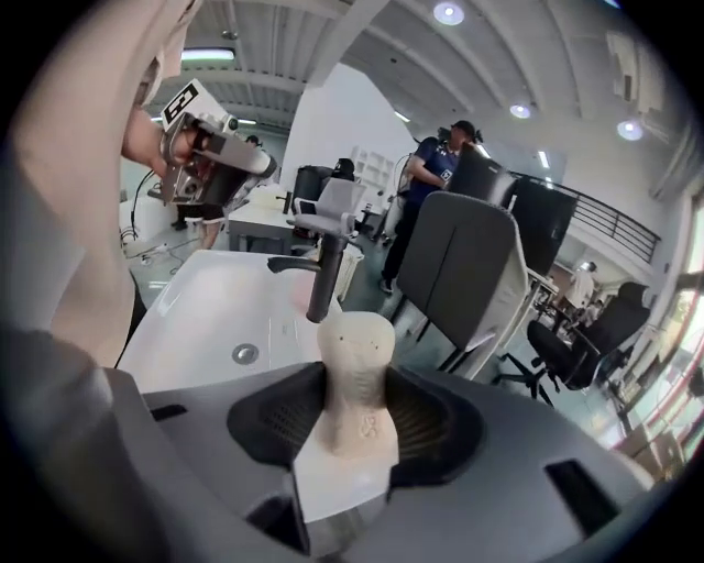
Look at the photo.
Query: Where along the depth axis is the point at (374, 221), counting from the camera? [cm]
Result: 209.8
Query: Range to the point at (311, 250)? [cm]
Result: 159.6
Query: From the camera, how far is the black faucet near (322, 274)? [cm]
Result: 27.7
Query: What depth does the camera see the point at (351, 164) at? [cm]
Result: 159.4
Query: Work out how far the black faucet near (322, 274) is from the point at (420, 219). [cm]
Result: 43.2
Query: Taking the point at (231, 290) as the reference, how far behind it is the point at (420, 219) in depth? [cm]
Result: 15.0
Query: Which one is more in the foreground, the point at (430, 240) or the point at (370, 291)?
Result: point at (430, 240)
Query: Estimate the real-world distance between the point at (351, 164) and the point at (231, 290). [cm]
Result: 180.6
